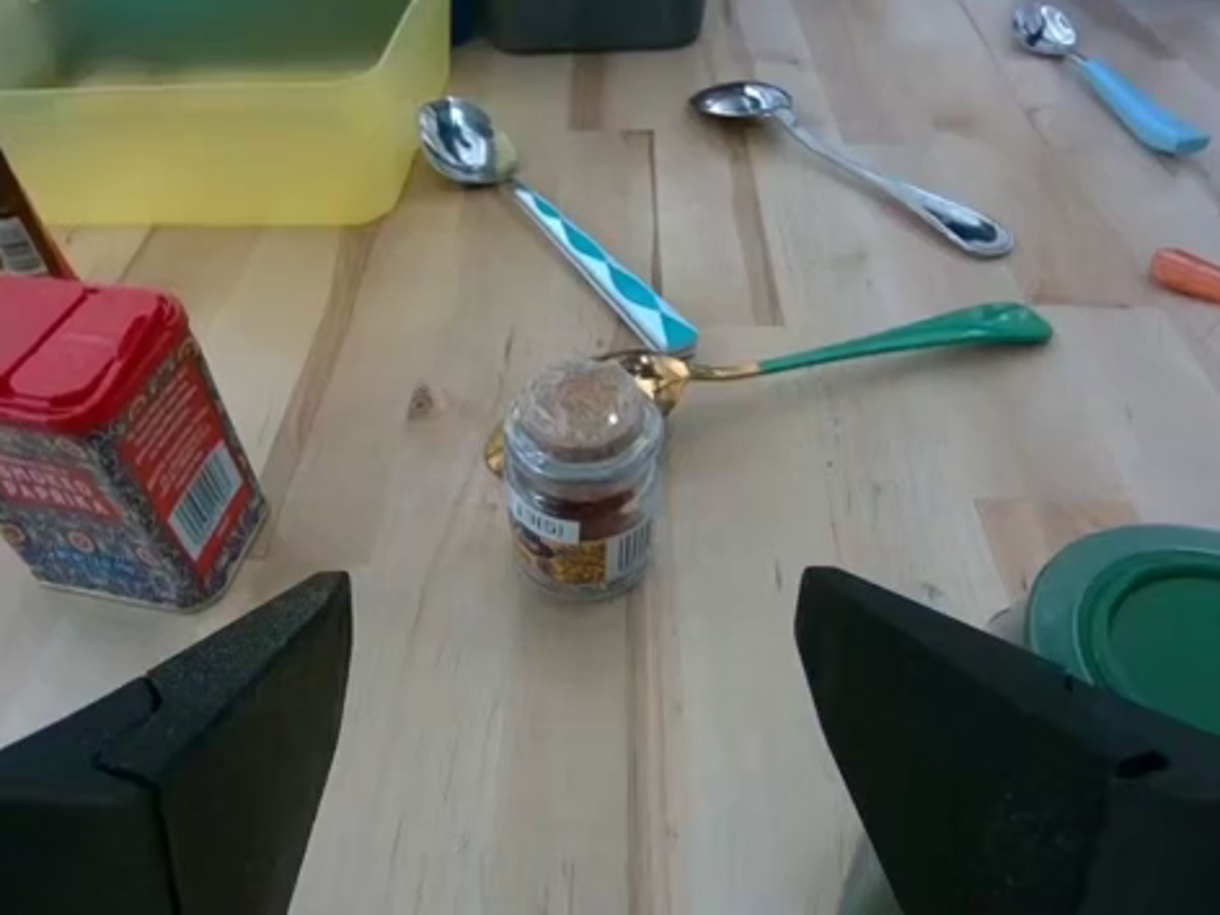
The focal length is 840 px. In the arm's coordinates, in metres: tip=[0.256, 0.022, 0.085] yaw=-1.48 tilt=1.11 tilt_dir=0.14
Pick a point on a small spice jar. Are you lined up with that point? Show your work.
Small spice jar: at (580, 476)
Spot straight below the gripper: (588, 865)
Error right in the picture ≈ 0.003 m
Error up in the picture ≈ 0.070 m
Picture right, in the arm's axes = (cos(yaw), sin(yaw)) = (cos(-1.48), sin(-1.48)) = (0.091, -0.996)
Picture up, in the arm's axes = (-sin(yaw), cos(yaw)) = (0.996, 0.091)
Move = error right * picture right + error up * picture up = 0.003 * (0.091, -0.996) + 0.070 * (0.996, 0.091) = (0.070, 0.003) m
Goal = tip + move = (0.256, 0.022) + (0.070, 0.003) = (0.326, 0.025) m
Distance to move = sqrt(0.070^2 + 0.003^2) = 0.070 m
Lined up (within 0.02 m)? 0.070 >= 0.02, so no
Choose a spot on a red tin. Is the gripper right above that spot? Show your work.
Red tin: at (68, 438)
Spot straight below the gripper: (588, 865)
Error right in the picture ≈ -0.110 m
Error up in the picture ≈ 0.069 m
Picture right, in the arm's axes = (cos(yaw), sin(yaw)) = (cos(-1.48), sin(-1.48)) = (0.091, -0.996)
Picture up, in the arm's axes = (-sin(yaw), cos(yaw)) = (0.996, 0.091)
Move = error right * picture right + error up * picture up = -0.110 * (0.091, -0.996) + 0.069 * (0.996, 0.091) = (0.059, 0.116) m
Goal = tip + move = (0.256, 0.022) + (0.059, 0.116) = (0.315, 0.138) m
Distance to move = sqrt(0.059^2 + 0.116^2) = 0.130 m
Lined up (within 0.02 m)? 0.130 >= 0.02, so no
